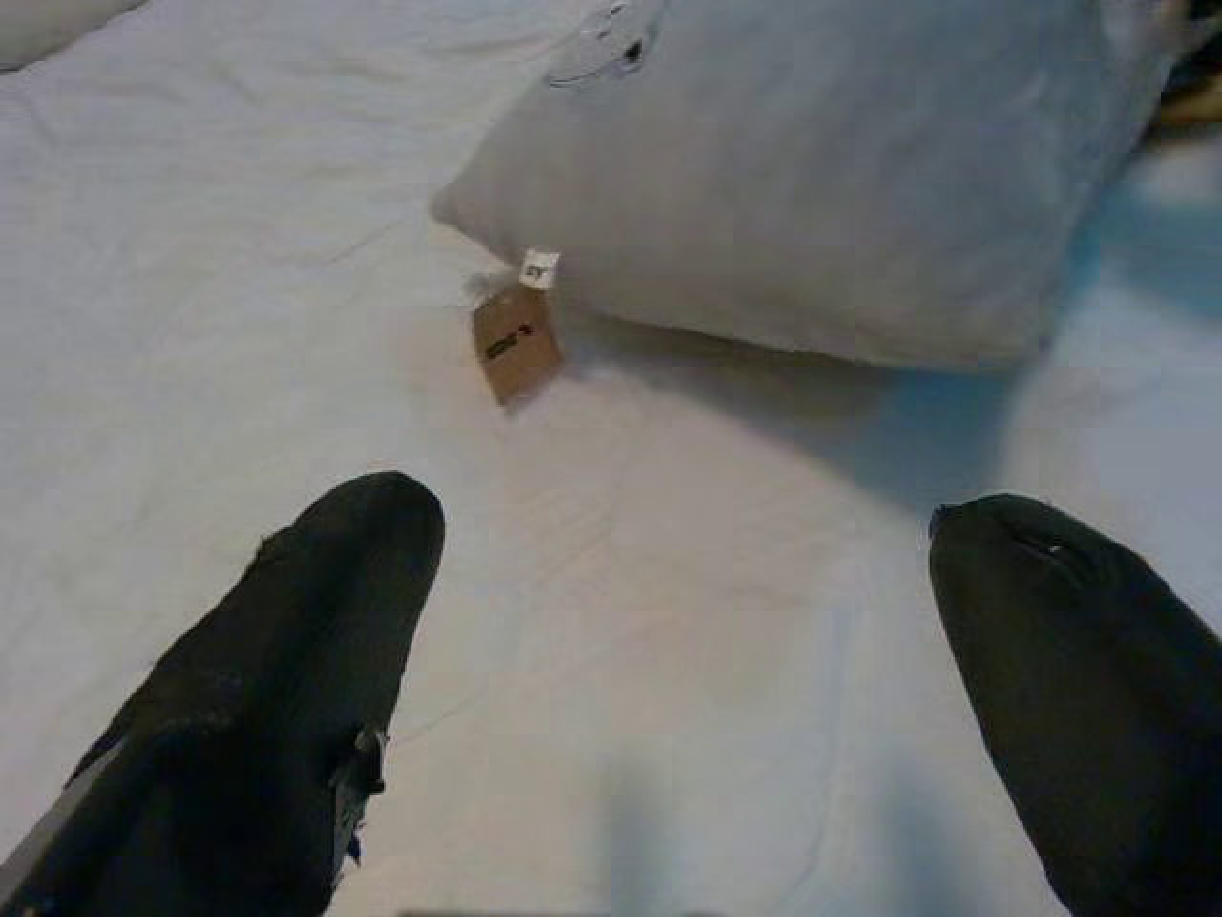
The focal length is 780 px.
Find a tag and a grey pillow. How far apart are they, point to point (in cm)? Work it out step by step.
Tag: pixel (510, 323), depth ≈ 32.5 cm
Grey pillow: pixel (854, 180), depth ≈ 20.8 cm
Gap in the image plane ≈ 10.9 cm
Depth gap = 32.5 - 20.8 = 11.7 cm
Distance = √(gap in the image plane² + depth gap²) = √(10.9² + 11.7²) = 16.0 cm
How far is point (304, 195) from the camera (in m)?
0.49
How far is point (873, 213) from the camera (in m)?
0.21
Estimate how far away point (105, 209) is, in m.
0.54
